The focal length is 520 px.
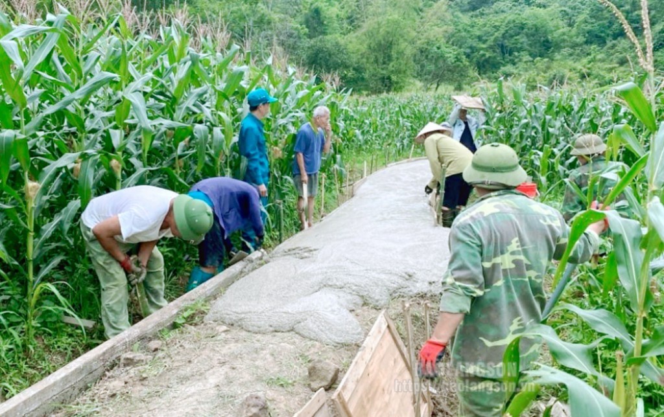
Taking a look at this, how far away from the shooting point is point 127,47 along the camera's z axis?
4.86m

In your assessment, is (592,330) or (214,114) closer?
(592,330)

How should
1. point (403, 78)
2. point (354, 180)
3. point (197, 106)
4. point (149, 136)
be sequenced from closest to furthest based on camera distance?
1. point (149, 136)
2. point (197, 106)
3. point (354, 180)
4. point (403, 78)

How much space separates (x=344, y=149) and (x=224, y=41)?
3.97 metres

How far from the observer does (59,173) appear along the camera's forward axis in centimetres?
362

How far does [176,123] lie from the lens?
4129mm

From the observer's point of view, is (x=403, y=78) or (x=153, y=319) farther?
(x=403, y=78)

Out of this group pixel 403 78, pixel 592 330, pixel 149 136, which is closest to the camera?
pixel 592 330

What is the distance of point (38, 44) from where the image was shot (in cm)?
402

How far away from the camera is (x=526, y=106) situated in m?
8.84

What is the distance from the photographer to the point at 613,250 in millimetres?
1728

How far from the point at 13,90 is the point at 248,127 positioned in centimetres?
221

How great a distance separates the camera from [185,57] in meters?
4.78

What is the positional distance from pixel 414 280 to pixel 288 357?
1.41 meters

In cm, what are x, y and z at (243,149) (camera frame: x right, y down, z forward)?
(-86, -58, 505)

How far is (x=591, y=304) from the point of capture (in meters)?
3.34

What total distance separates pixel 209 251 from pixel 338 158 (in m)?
3.93

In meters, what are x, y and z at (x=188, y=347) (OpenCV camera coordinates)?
(-0.94, 0.91, 3.39)

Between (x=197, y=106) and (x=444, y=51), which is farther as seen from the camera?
(x=444, y=51)

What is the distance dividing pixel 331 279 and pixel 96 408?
73.8 inches

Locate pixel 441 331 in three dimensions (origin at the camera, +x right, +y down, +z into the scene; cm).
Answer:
(46, 51, 217)

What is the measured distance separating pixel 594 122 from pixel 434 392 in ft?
19.2

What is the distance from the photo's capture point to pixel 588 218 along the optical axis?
62.4 inches
